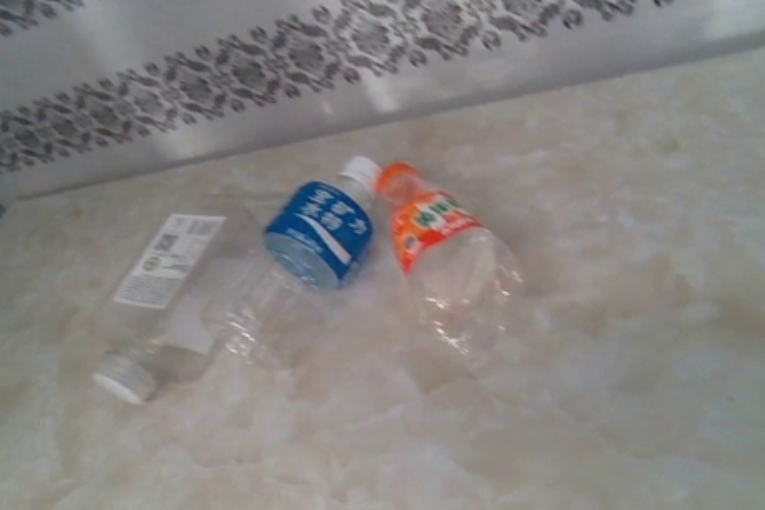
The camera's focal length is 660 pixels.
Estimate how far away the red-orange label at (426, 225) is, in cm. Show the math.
Real size ≈ 4.3 cm
Endpoints: (393, 246), (457, 206)
Apparent size = √((457 - 393)² + (246 - 206)²) = 75 px
Distance from the camera = focal length · real size / apparent size = 660 · 4.3 / 75 = 37.8 cm
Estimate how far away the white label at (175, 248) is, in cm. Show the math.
Real size ≈ 8.2 cm
Endpoints: (137, 305), (198, 215)
Apparent size = √((198 - 137)² + (305 - 215)²) = 109 px
Distance from the camera = focal length · real size / apparent size = 660 · 8.2 / 109 = 49.7 cm
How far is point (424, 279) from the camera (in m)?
0.35
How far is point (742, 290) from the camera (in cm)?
33.1
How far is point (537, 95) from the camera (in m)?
0.49
